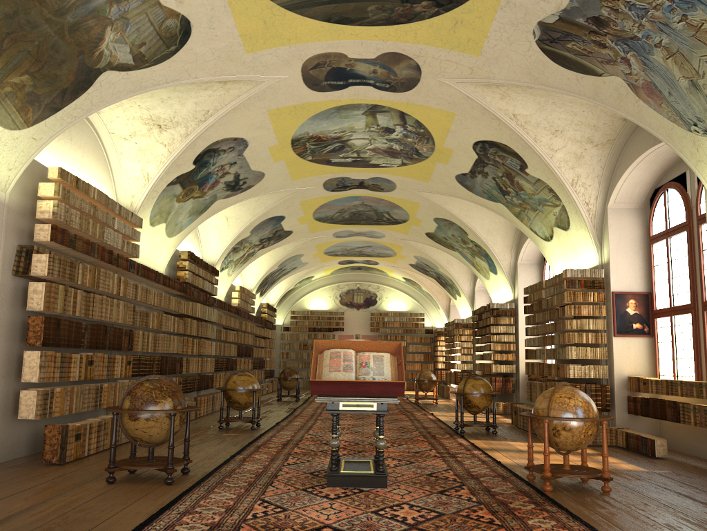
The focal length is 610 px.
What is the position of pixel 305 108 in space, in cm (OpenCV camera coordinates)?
(-109, -386, 1397)

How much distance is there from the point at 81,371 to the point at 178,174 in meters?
5.49

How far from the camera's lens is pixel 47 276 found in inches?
394

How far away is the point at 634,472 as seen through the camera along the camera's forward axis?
32.1 ft

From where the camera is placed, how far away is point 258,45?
11.0 metres

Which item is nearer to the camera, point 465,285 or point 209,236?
point 209,236

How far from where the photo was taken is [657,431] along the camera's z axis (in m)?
13.2

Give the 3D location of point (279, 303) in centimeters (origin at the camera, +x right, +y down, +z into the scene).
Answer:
(-469, 160, 3865)

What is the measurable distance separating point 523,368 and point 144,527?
17.2 meters

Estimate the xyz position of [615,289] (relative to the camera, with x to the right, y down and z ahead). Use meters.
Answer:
(5.84, 0.26, 13.64)

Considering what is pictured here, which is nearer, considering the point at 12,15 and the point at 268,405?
the point at 12,15

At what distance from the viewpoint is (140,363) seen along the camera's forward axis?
13972 millimetres

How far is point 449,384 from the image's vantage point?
121 feet

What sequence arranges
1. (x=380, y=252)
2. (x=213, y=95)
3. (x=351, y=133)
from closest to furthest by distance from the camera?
(x=213, y=95)
(x=351, y=133)
(x=380, y=252)

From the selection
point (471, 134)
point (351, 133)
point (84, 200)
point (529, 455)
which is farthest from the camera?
point (351, 133)

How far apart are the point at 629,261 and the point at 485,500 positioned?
8.37 meters

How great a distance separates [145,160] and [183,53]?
3.88 m

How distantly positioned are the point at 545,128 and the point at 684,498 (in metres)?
7.91

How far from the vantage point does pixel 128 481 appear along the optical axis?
27.5 ft

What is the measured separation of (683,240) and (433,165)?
23.2ft

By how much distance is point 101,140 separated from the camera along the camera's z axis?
13.2 metres

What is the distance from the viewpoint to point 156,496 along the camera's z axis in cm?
754
